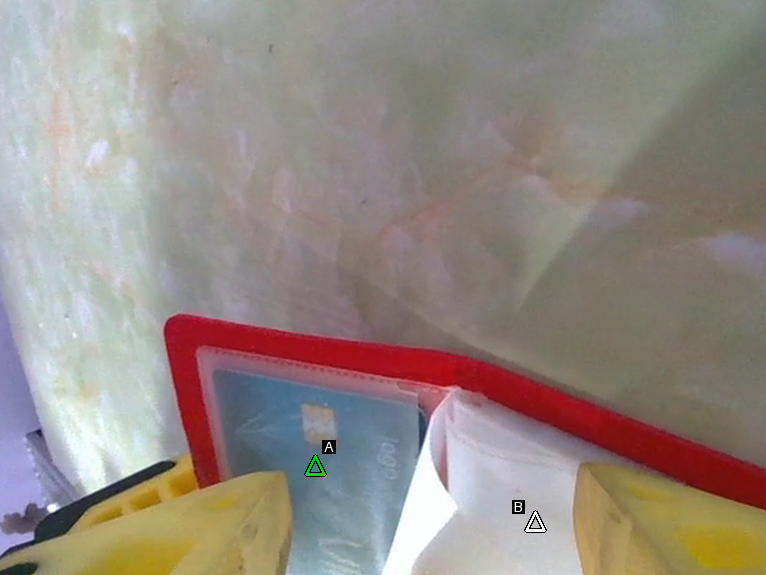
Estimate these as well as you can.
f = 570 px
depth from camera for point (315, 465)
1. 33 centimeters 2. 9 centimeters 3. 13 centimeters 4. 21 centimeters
3.
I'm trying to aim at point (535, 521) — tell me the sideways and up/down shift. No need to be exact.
2 centimeters right / 1 centimeter down
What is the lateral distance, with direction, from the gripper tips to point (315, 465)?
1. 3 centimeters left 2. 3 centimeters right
1.
